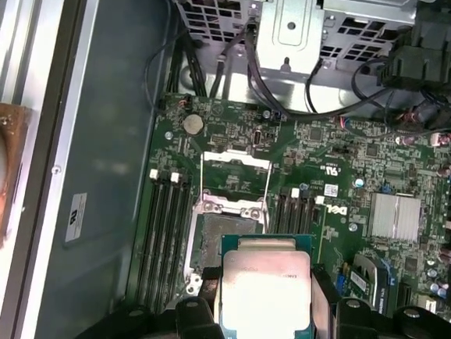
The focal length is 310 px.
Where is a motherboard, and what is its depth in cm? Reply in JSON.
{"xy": [235, 169], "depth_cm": 31.0}
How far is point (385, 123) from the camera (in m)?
0.30
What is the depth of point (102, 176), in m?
0.22
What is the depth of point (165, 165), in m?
0.31
